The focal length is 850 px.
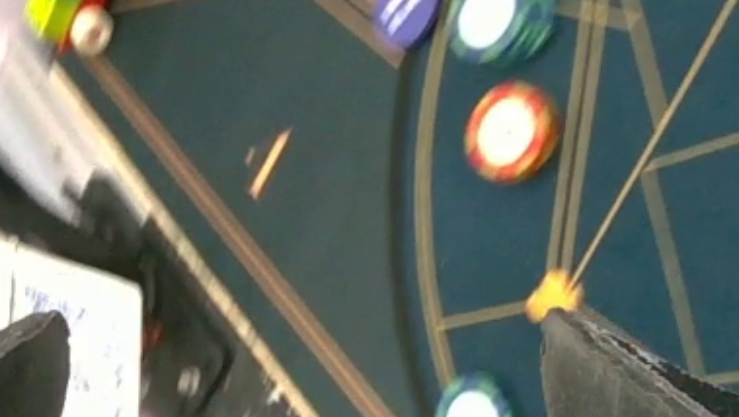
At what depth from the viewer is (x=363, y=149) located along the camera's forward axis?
0.461 meters

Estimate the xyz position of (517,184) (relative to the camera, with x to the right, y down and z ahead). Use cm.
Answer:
(6.7, -1.1, 39.6)

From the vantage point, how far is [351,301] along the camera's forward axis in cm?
46.2

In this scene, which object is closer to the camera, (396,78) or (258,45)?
(396,78)

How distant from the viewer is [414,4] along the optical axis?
0.432 m

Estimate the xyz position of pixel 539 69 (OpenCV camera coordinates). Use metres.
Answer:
(0.076, -0.063, 0.391)

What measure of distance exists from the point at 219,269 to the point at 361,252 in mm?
124

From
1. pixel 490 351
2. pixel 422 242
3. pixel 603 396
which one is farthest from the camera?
pixel 422 242

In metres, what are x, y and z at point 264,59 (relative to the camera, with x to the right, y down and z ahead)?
(-0.065, -0.091, 0.516)

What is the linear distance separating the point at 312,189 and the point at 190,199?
0.385ft

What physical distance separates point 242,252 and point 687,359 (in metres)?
0.275

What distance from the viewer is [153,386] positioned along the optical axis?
0.571 metres

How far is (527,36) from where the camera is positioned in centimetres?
38.1

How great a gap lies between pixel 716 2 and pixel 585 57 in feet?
0.184

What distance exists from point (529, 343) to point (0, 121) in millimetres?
550

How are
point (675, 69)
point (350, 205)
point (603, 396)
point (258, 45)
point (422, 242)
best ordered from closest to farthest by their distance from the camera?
1. point (603, 396)
2. point (675, 69)
3. point (422, 242)
4. point (350, 205)
5. point (258, 45)

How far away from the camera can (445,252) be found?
42.1 centimetres

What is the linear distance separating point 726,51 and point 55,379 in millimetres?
291

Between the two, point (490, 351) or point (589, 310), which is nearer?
point (589, 310)

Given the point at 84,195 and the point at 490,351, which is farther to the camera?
the point at 84,195

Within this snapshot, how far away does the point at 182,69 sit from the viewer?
570mm

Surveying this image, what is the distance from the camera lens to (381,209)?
17.74 inches

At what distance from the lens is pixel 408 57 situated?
17.37 inches
